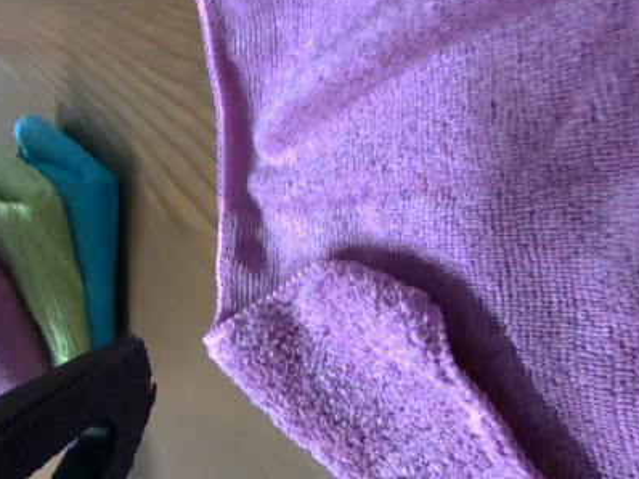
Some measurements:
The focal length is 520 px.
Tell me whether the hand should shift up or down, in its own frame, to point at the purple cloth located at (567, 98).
up

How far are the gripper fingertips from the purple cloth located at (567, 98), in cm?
6.7 cm

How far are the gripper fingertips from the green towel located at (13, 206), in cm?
27.0 cm

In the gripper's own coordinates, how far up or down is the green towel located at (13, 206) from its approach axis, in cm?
5.1 cm down

